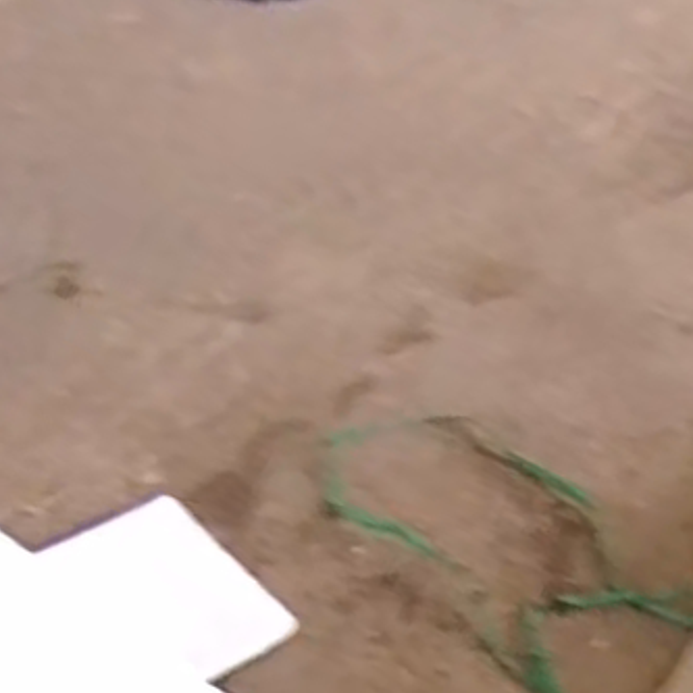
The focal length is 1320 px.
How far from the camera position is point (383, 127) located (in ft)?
4.304

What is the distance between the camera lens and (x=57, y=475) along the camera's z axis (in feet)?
3.401

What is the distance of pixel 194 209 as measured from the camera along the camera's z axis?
124.6 cm

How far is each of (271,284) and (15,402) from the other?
24.3 centimetres

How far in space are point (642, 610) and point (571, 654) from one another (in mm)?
64

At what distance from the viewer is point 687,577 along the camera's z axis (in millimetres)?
964

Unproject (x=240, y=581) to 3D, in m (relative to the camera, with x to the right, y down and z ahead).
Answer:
(-0.077, 0.171, 0.960)

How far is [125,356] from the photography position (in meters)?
1.134

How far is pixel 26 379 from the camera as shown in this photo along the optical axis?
111.9cm

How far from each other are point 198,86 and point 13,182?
0.214 metres

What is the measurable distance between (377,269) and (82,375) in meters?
0.275

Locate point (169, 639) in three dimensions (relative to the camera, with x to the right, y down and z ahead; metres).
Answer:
(-0.120, 0.200, 0.896)

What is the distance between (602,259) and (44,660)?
61.8 centimetres

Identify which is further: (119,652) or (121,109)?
(121,109)

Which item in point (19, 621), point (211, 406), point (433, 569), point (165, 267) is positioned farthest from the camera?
point (165, 267)

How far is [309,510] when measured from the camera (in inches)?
38.77

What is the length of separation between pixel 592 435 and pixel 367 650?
0.260 metres

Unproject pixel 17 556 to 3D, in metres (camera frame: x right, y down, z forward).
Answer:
(-0.228, 0.146, 0.919)

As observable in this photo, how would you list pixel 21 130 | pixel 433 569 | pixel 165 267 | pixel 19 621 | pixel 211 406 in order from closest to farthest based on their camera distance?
pixel 19 621, pixel 433 569, pixel 211 406, pixel 165 267, pixel 21 130

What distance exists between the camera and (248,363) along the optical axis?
3.682 feet

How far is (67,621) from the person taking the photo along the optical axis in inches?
34.66

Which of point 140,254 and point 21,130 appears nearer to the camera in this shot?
point 140,254

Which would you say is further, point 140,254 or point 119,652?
point 140,254
